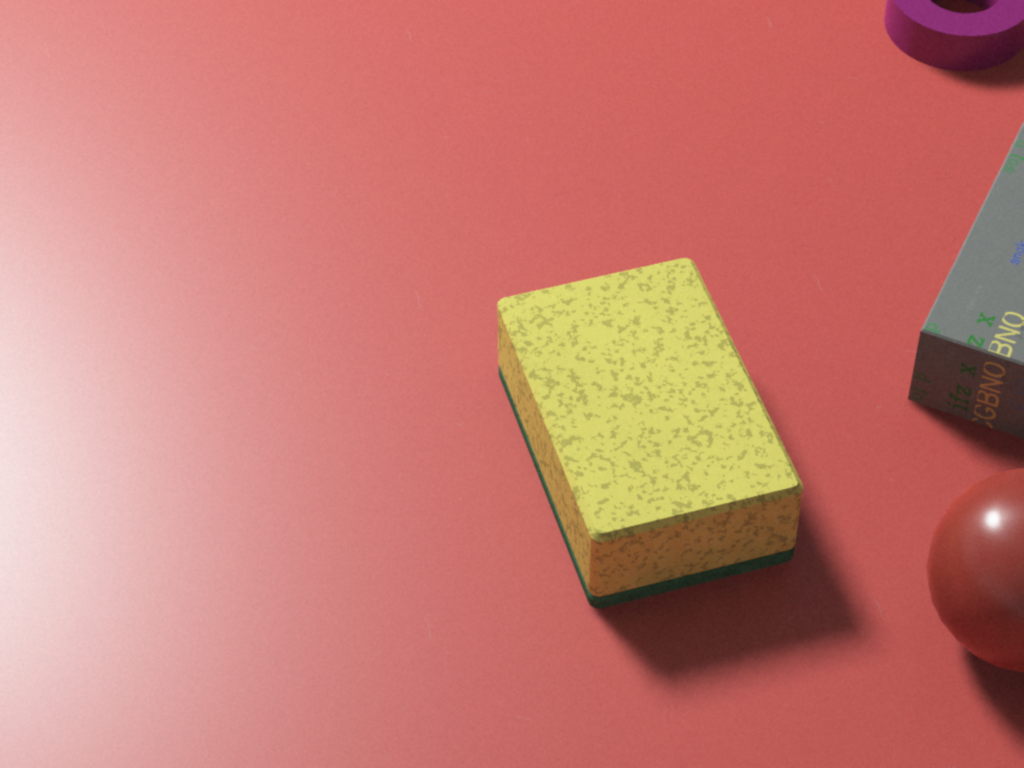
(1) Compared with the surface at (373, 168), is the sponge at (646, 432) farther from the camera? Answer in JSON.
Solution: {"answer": false}
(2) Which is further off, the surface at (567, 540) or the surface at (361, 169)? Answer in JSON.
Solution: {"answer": "surface at (361, 169)"}
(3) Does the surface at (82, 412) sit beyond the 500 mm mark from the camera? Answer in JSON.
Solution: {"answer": true}
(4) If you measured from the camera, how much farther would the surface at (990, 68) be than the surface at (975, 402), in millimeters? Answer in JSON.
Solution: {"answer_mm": 134}
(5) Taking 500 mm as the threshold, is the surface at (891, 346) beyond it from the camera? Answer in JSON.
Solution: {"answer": true}
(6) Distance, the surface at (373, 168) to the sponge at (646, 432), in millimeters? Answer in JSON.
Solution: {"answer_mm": 202}
